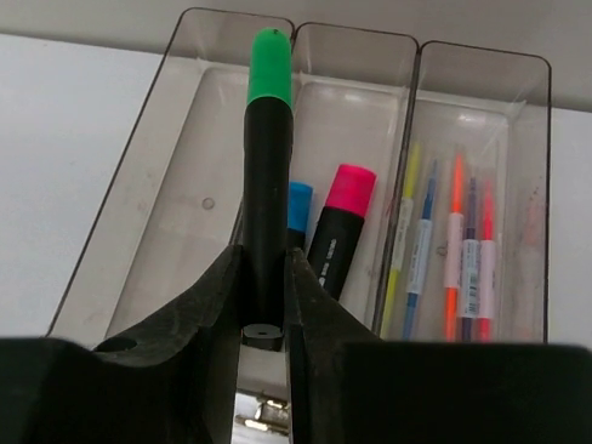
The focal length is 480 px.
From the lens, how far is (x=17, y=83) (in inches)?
14.51

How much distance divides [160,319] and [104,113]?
1.009 feet

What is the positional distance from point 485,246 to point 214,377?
0.25 meters

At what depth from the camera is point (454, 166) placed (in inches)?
12.68

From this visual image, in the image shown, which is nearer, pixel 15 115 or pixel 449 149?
pixel 449 149

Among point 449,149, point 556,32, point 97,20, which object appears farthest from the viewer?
point 97,20

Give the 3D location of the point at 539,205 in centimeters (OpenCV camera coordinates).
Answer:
(13.2, -0.9, 26.0)

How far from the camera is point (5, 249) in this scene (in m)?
0.32

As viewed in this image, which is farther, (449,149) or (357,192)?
(449,149)

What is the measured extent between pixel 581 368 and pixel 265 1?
12.29 inches

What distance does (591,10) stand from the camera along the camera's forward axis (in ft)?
0.86

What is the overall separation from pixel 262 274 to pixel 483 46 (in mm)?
251

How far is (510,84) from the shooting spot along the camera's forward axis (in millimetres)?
309

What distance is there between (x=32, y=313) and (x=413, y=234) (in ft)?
0.81

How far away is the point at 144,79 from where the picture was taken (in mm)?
365

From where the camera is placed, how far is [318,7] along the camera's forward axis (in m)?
0.30

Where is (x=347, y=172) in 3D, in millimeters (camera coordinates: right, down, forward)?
(33, -32, 304)

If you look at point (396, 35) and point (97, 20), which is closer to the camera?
point (396, 35)

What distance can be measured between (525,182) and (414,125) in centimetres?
8.5

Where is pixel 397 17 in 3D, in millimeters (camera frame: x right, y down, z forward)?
(64, -128, 294)

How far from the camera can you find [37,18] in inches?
14.30

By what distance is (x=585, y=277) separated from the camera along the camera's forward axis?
296 millimetres

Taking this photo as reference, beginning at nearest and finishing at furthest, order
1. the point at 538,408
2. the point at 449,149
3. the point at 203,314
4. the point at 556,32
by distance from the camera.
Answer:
the point at 538,408 → the point at 203,314 → the point at 556,32 → the point at 449,149
